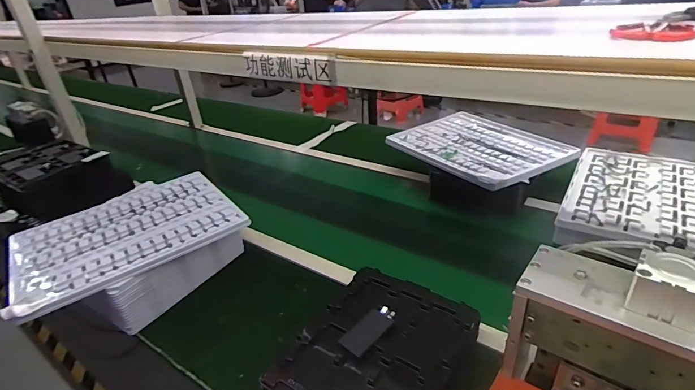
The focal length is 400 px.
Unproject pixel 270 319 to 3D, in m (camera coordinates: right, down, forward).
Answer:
(-0.140, 0.225, 0.715)

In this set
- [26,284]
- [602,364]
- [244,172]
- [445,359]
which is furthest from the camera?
[244,172]

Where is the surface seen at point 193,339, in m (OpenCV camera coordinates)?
(-0.275, 0.258, 0.705)

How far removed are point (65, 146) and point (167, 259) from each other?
654 millimetres

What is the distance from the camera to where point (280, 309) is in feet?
2.40

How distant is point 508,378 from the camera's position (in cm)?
45.4

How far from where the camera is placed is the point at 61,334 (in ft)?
2.11

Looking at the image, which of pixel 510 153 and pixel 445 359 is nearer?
pixel 445 359

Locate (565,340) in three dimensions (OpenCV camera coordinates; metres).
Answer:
(0.217, 0.145, 0.397)

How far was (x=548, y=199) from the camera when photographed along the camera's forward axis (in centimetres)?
96.0

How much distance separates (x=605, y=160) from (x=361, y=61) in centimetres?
73.2

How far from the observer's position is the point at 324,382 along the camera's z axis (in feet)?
1.79

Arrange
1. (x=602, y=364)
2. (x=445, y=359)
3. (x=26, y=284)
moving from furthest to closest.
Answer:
(x=26, y=284) > (x=445, y=359) > (x=602, y=364)

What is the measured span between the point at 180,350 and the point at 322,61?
1.788 ft

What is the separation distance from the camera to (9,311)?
609 mm

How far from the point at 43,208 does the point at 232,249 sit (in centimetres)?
53.9

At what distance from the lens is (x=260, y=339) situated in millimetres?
678

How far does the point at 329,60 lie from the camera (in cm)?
61.5

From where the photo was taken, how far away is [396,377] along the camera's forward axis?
53.9cm

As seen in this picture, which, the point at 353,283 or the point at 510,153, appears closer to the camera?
the point at 353,283

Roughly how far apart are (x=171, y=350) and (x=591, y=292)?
0.65 metres

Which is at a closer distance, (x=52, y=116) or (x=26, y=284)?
(x=26, y=284)

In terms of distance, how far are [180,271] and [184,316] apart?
0.290 ft
